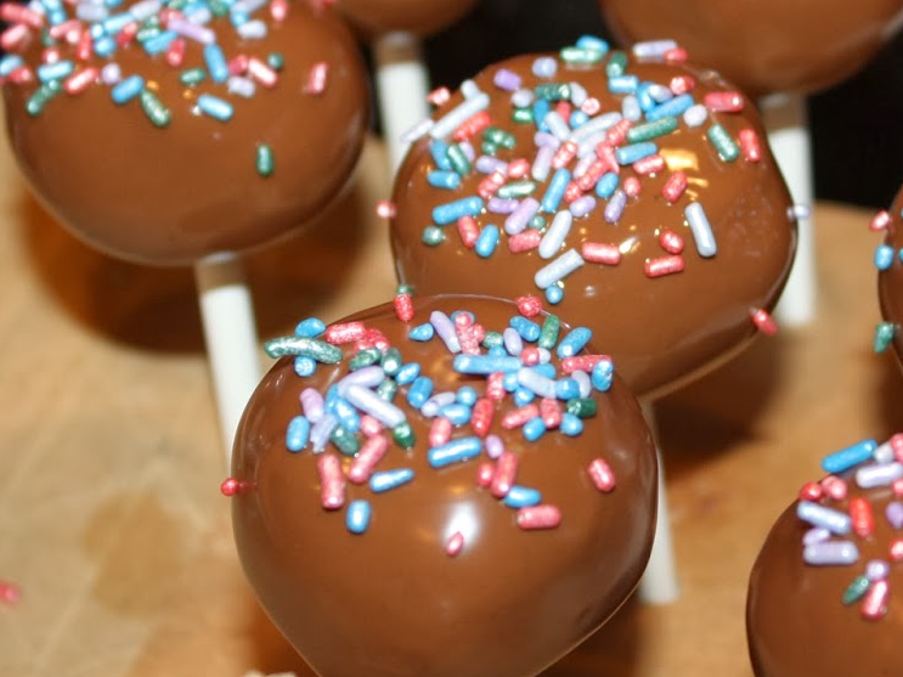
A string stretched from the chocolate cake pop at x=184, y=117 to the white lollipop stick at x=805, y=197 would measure 9 centimeters.
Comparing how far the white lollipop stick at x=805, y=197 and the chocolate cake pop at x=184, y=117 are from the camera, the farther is the white lollipop stick.
